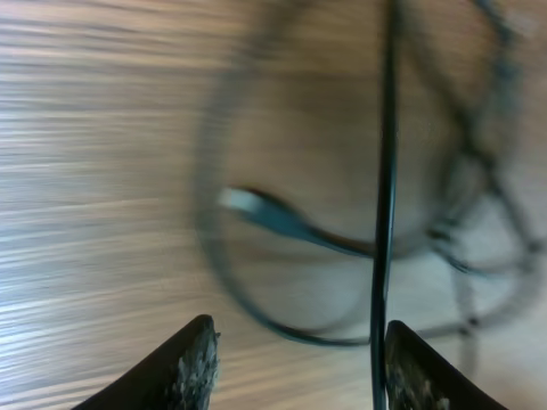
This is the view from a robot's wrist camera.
What's the depth to the surface at (172, 367)?
A) 3.5 cm B) 6.8 cm
Answer: B
Not the pixel distance, the real one: how far is the surface at (176, 347) from the surface at (513, 227)?
A) 20.2 cm B) 11.2 cm
Answer: A
How far does the camera sit from the surface at (513, 227)?
A) 82.7 cm B) 167.6 cm C) 40.8 cm D) 20.1 cm
Answer: D
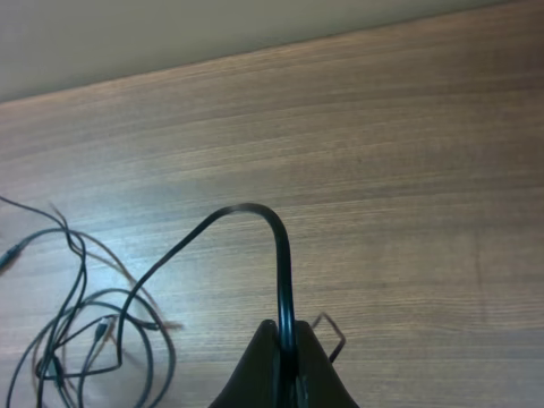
What's the depth to the surface at (227, 348)?
A) 22.8 cm B) 40.9 cm
Answer: B
Not the pixel distance, the real one: how far is the surface at (535, 288) from the surface at (299, 196)?
A) 26.4 cm B) 13.8 cm C) 50.5 cm D) 7.2 cm
Answer: A
How far does the camera sit from the surface at (535, 288)?
A) 35.7 cm B) 20.7 cm
Answer: A
